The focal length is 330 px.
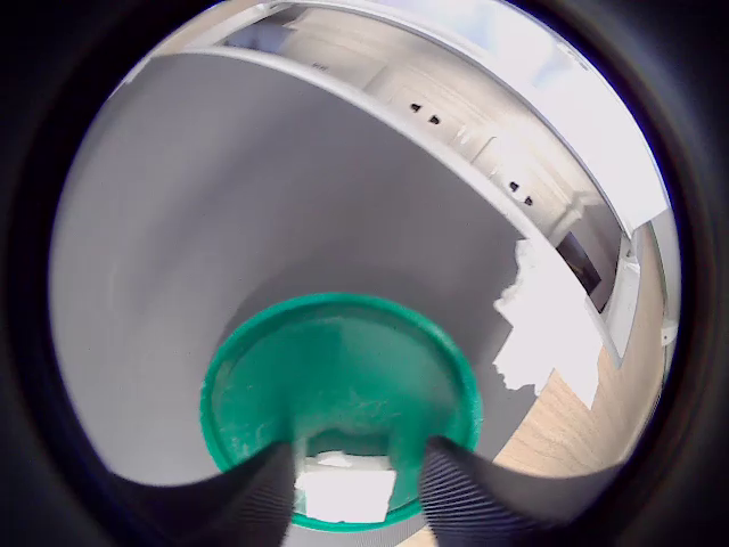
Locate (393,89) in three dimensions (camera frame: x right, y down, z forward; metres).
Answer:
(0.019, -0.139, 0.188)

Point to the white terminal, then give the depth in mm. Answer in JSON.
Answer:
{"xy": [345, 492], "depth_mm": 69}

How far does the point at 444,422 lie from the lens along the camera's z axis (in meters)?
0.087

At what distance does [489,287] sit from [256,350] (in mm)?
71

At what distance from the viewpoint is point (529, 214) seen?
0.669 feet

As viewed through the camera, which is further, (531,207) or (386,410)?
(531,207)

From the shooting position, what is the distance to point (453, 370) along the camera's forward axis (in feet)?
0.285

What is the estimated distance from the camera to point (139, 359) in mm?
75

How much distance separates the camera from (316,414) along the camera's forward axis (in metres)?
0.083

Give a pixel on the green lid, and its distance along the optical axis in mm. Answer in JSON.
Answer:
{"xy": [343, 381], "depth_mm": 85}

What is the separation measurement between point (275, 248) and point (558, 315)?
0.101m

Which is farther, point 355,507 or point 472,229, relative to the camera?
point 472,229

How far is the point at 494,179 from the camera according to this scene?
0.657ft

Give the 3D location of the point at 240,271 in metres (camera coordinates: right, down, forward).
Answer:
(-0.035, -0.003, 0.084)

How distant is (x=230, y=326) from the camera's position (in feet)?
0.270

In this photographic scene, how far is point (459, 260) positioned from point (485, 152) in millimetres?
144

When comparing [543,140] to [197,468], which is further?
[543,140]

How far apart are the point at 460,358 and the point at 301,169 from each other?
71 millimetres

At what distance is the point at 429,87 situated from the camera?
7.23 inches
